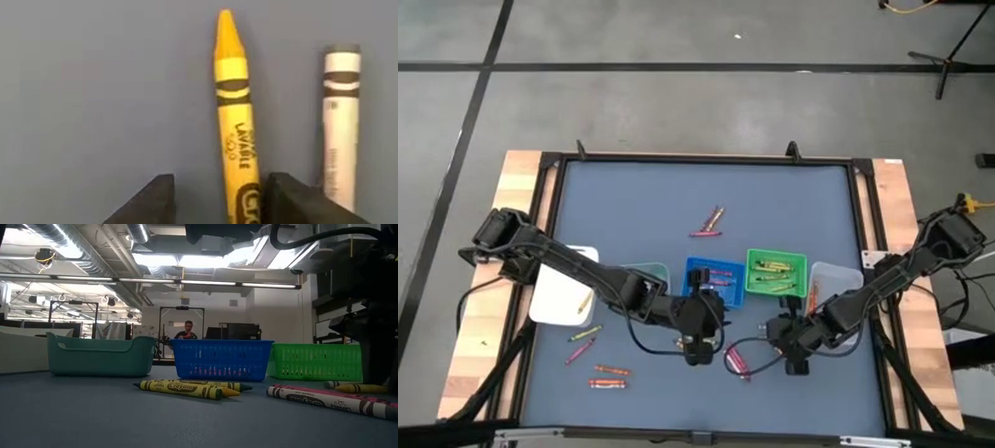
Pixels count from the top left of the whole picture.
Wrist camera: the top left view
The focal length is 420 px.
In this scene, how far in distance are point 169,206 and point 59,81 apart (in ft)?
0.160

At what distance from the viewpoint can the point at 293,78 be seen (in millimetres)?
113

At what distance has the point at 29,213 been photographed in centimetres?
10.9

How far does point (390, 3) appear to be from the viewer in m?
0.116

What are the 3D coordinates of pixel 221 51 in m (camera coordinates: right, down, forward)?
(0.006, -0.015, 0.108)

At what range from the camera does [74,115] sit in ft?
0.365

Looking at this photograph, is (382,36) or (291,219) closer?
(291,219)

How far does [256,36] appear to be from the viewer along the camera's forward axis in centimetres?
11.4

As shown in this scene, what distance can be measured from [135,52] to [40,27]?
2.7 cm

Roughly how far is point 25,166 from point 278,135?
68 mm

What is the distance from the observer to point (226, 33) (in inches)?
4.29

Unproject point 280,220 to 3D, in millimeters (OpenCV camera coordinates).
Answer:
(19, 25, 97)

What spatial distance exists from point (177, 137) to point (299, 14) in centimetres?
4.6

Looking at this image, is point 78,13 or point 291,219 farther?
point 78,13

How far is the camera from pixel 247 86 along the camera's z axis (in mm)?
107

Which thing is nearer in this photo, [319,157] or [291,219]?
[291,219]

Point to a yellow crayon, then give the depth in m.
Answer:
(237, 199), 0.105 m

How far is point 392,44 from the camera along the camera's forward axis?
0.115 metres
